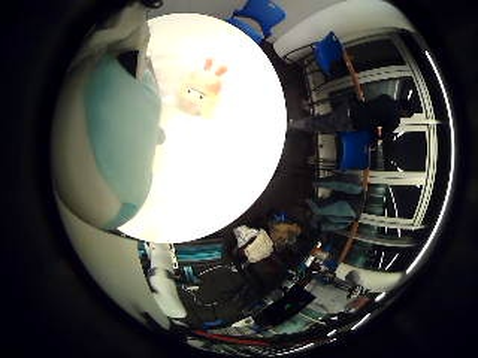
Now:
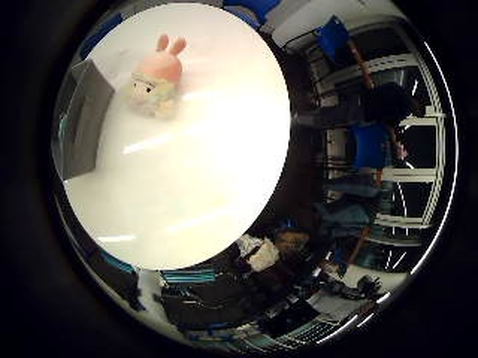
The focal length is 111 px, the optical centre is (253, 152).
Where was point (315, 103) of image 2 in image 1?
[309, 110]
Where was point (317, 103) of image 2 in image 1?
[311, 110]
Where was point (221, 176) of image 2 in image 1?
[240, 160]
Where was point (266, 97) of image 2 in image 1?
[270, 108]
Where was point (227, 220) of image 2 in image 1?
[242, 192]
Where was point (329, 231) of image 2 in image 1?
[319, 226]
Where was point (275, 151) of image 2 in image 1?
[275, 146]
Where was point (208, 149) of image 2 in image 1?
[233, 141]
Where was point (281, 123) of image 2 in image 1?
[280, 126]
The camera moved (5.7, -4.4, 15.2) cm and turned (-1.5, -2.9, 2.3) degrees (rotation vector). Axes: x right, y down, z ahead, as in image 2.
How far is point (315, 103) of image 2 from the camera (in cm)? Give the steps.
Match in image 1: (309, 110)
Lens distortion: too large to triangulate
Depth by eye ≈ 185.9 cm
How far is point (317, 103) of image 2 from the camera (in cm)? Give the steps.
Match in image 1: (311, 110)
Lens distortion: too large to triangulate
Depth by eye ≈ 187.5 cm
